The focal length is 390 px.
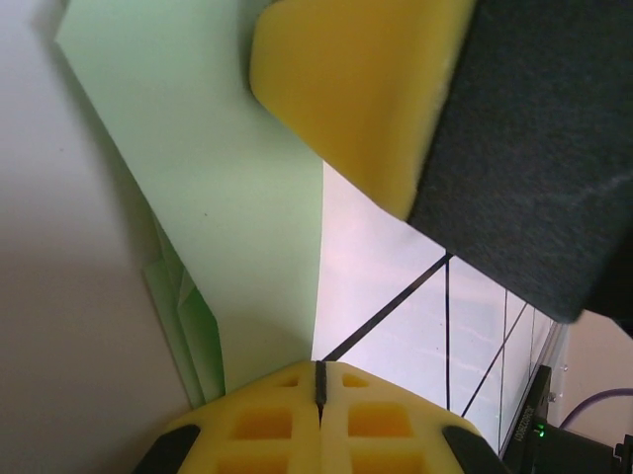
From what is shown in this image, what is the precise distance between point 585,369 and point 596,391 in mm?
37

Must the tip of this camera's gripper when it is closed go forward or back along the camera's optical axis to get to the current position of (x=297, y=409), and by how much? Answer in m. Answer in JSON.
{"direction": "back", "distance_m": 0.025}

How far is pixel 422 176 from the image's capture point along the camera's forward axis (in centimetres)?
5.3

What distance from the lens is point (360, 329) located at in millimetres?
118

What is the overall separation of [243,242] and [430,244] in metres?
0.093

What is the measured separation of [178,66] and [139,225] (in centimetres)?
2.7

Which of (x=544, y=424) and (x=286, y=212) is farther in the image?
(x=544, y=424)

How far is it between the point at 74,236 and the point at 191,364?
0.105 ft

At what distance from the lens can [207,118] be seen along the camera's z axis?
69mm

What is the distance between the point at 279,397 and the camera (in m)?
0.073

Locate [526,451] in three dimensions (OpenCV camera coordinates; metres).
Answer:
(0.181, 0.182, 0.330)

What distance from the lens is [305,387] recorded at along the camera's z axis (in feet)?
0.252

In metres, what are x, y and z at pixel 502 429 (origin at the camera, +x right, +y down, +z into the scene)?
(0.147, 0.148, 0.302)

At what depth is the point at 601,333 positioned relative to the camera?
571 mm

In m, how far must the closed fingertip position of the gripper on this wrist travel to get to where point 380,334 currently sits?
0.040

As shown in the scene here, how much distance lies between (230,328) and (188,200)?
2.7 centimetres

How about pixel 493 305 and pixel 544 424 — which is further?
pixel 544 424

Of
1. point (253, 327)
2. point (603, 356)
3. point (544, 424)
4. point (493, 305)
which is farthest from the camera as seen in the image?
point (603, 356)

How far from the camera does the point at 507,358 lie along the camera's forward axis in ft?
0.934

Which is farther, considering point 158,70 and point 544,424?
point 544,424

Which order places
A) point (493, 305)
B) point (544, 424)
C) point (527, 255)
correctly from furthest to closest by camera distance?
point (544, 424) > point (493, 305) > point (527, 255)

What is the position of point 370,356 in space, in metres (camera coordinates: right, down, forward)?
(0.018, 0.038, 0.125)

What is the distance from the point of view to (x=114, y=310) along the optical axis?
0.198 feet

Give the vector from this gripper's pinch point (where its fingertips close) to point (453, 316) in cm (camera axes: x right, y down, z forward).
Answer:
(6.3, 0.2, 8.8)

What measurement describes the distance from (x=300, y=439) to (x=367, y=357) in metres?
0.067

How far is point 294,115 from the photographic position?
0.210 ft

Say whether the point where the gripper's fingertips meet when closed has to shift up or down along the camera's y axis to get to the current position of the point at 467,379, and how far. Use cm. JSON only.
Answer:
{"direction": "down", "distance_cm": 4.2}
